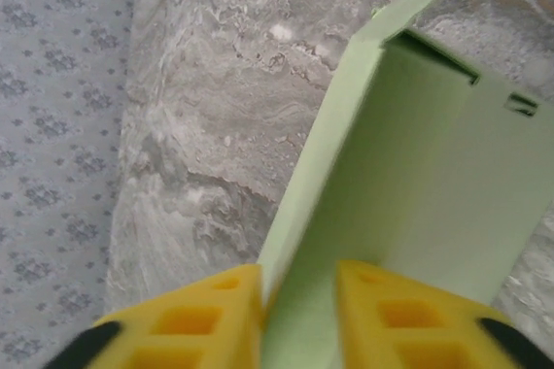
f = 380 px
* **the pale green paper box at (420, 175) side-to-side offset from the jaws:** right: 31mm
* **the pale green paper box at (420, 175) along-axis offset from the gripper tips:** 14mm
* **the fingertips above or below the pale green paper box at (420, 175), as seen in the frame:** below
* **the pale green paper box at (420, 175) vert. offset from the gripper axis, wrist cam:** up: 21mm
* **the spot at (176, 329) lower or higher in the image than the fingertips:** lower
